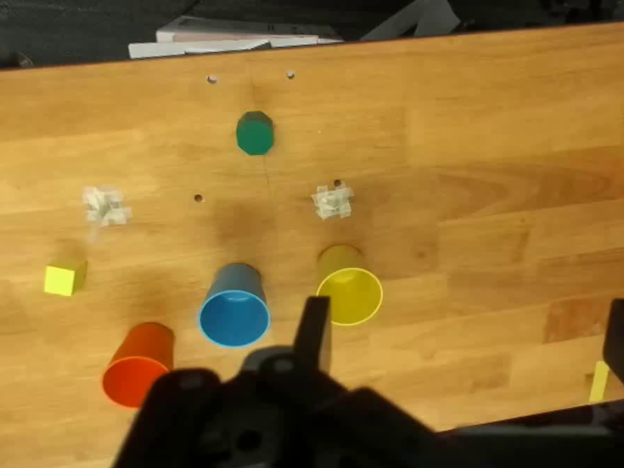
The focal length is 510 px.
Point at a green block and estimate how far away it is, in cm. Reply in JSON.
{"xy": [255, 136], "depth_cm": 52.8}
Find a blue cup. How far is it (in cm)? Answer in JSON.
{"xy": [234, 318], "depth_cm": 62.1}
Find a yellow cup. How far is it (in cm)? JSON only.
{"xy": [353, 294], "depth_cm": 63.3}
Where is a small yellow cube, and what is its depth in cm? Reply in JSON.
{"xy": [65, 279], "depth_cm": 57.2}
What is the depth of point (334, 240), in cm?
64.2
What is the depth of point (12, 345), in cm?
63.0
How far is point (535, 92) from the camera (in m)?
0.600
